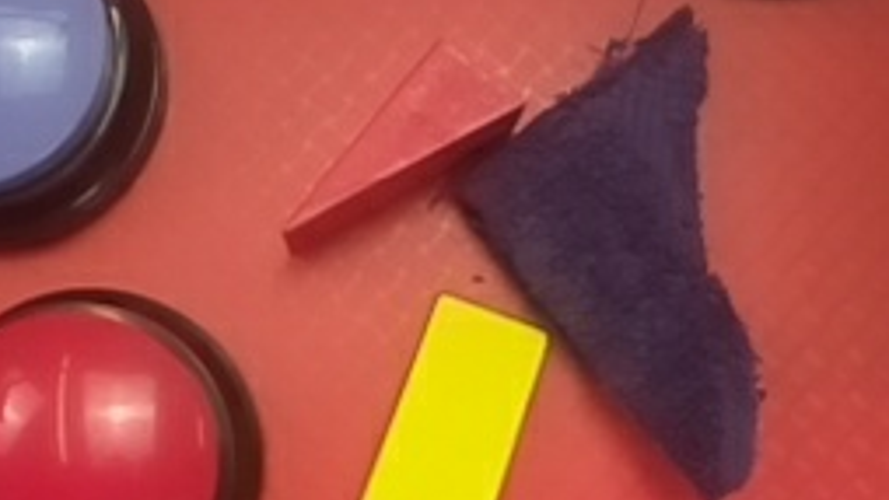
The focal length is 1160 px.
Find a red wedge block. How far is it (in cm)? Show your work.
Position in the image: (404, 148)
Opposite edges: (306, 254), (494, 66)
Span in pixels = √((494 − 306)² + (254 − 66)²) = 266 px
Actual span ≈ 6.6 cm
Depth = focal length × actual span ÷ span in pixels = 1160 × 6.6 ÷ 266 = 28.8 cm
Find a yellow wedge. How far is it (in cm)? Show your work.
Position in the image: (456, 428)
Opposite edges: (398, 406), (516, 450)
Span in pixels = √((516 − 398)² + (450 − 406)²) = 126 px
Actual span ≈ 3.1 cm
Depth = focal length × actual span ÷ span in pixels = 1160 × 3.1 ÷ 126 = 28.5 cm
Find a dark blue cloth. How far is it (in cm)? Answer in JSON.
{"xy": [635, 246], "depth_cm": 28.5}
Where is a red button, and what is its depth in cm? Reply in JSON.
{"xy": [78, 459], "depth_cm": 26.3}
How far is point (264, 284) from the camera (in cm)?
29.9
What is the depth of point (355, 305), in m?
0.299
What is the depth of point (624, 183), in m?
0.287
